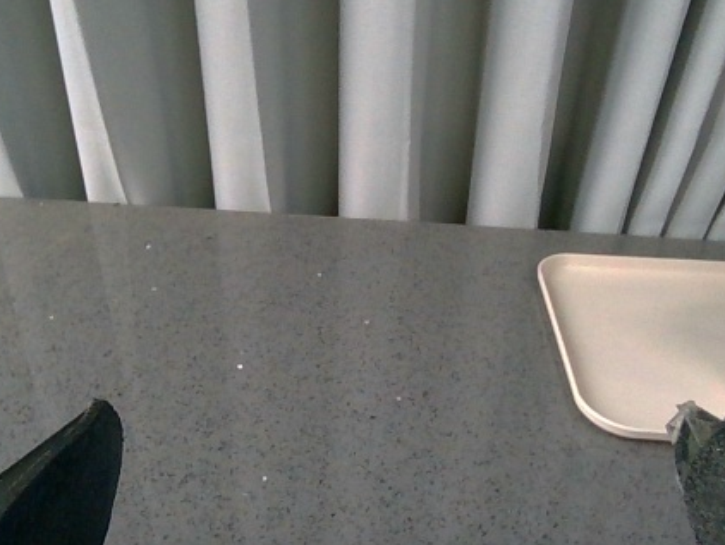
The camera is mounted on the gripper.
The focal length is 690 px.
Along the viewing direction, how far away is the spot at (232, 265)?
Approximately 24.0 inches
The spot at (42, 71) is how far from the camera?
Approximately 25.8 inches
how far away is the spot at (292, 332) from the camera in this shot
Approximately 20.6 inches
Please give distance of the spot at (213, 398) from the spot at (292, 332).
Approximately 3.6 inches
Report the depth value at the spot at (500, 11).
Approximately 23.1 inches
At what distance from the camera does the spot at (684, 263) appear?
Approximately 24.2 inches
Which of the spot at (504, 131) and the spot at (213, 398) is at the front, depth-wise?
The spot at (213, 398)
